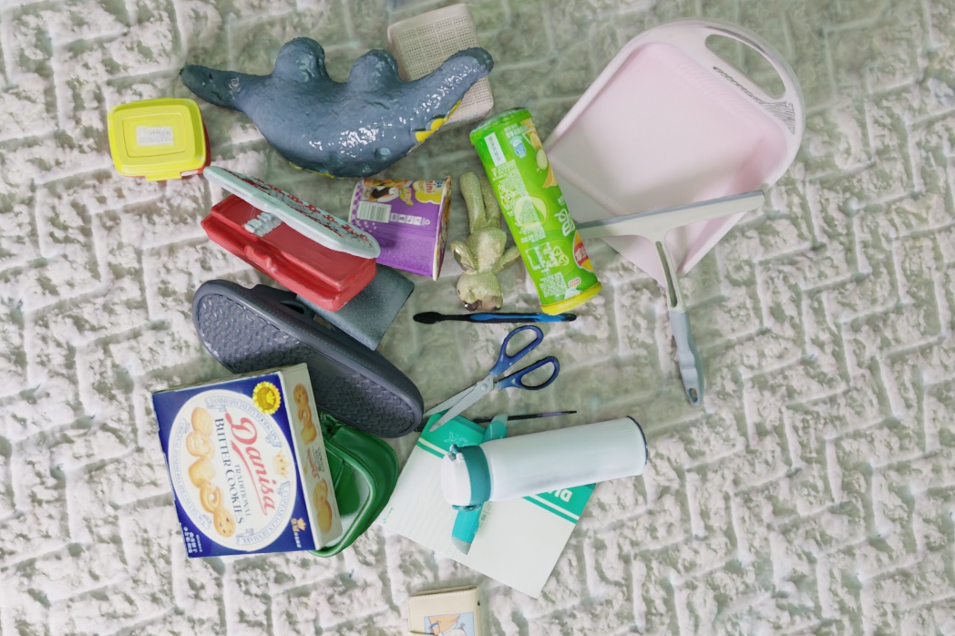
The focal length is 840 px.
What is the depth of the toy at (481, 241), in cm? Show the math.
Edge pixels: (471, 171), (492, 311)
Real size across the line of sight ≈ 15.7 cm
Size in pixels = sqrt((492 - 471)^2 + (311 - 171)^2) = 142 px
Distance = focal length * real size / size in pixels = 840 * 15.7 / 142 = 92.9 cm
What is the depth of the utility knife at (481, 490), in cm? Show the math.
Edge pixels: (500, 415), (461, 552)
Real size across the line of sight ≈ 15.9 cm
Size in pixels = sqrt((500 - 461)^2 + (552 - 415)^2) = 142 px
Distance = focal length * real size / size in pixels = 840 * 15.9 / 142 = 94.1 cm
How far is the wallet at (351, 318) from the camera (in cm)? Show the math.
Edge pixels: (296, 297), (377, 348)
Real size across the line of sight ≈ 10.1 cm
Size in pixels = sqrt((377 - 296)^2 + (348 - 297)^2) = 96 px
Distance = focal length * real size / size in pixels = 840 * 10.1 / 96 = 88.4 cm
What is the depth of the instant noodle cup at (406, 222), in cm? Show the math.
Edge pixels: (433, 180), (433, 280)
Real size across the line of sight ≈ 10.7 cm
Size in pixels = 280 - 180 = 100 px
Distance = focal length * real size / size in pixels = 840 * 10.7 / 100 = 89.9 cm
